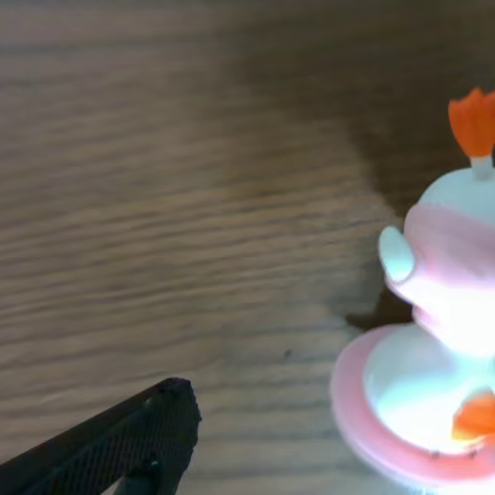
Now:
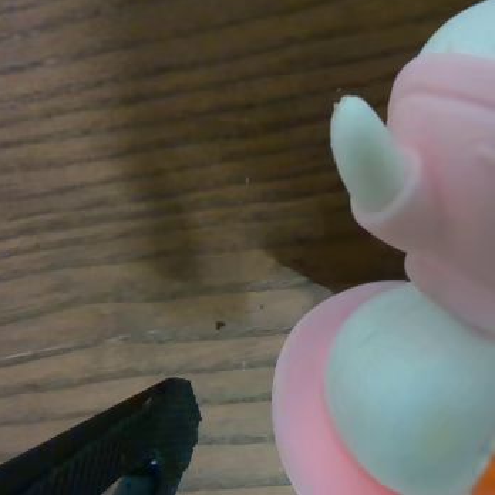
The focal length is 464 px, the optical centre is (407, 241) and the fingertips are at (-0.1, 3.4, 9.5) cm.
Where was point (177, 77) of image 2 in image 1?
[277, 197]
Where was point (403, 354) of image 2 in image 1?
[410, 360]
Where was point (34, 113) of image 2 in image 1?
[187, 216]
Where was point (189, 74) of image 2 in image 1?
[285, 195]
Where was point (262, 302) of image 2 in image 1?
[317, 338]
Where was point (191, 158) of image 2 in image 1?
[279, 245]
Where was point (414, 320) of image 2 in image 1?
[415, 343]
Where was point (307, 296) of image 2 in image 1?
[347, 334]
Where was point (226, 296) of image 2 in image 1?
[293, 334]
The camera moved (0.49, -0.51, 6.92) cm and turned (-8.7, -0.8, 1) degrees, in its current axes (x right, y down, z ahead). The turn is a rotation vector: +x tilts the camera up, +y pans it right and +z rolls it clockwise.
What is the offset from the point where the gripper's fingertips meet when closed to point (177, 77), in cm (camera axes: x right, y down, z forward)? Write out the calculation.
Same point in image 1: (277, 197)
Lens distortion: small
Corrected for the turn = (277, 197) rotated by (8.7, 0.8, -1) degrees = (279, 127)
Parallax in x = 279 - 177 = 102 px
Pixels from centre = 279 - 407 = -128 px
Depth = (focal length * move right - pixels from centre * move ahead) / parallax = (464 * 0.49 - (-128) * 6.92) / 102 = (227.36 - (-885.76)) / 102 = 1113.12 / 102 = 10.9 cm
Right of the camera = (x - centre x) * depth / focal length = (177 - 407) * 10.9 / 464 = -5.4 cm
Down from the camera = (y - centre y) * depth / focal length = (77 - 241) * 10.9 / 464 = -3.9 cm
From the fingertips = (right, down, depth) - fingertips = (-5.4, -3.9, 10.9) - (-0.1, 3.4, 9.5) = (-5.3, -7.3, 1.4) cm
Between the fingers? no
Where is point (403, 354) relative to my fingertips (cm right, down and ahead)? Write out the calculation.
Same point in image 1: (410, 360)
Lens distortion: small
Corrected for the turn = (410, 360) rotated by (8.7, 0.8, -1) degrees = (418, 287)
Parallax in y = 287 - 354 = -67 px
Pixels from centre = 287 - 241 = 46 px
Depth = (focal length * move down - pixels from centre * move ahead) / parallax = (464 * (-0.51) - 46 * 6.92) / (-67) = (-236.64 - 318.32) / (-67) = -554.96 / (-67) = 8.3 cm
Right of the camera = (x - centre x) * depth / focal length = (403 - 407) * 8.3 / 464 = -0.1 cm
Down from the camera = (y - centre y) * depth / focal length = (354 - 241) * 8.3 / 464 = 2.0 cm
From the fingertips = (right, down, depth) - fingertips = (-0.1, 2.0, 8.3) - (-0.1, 3.4, 9.5) = (0.0, -1.4, -1.2) cm
Between the fingers? maybe
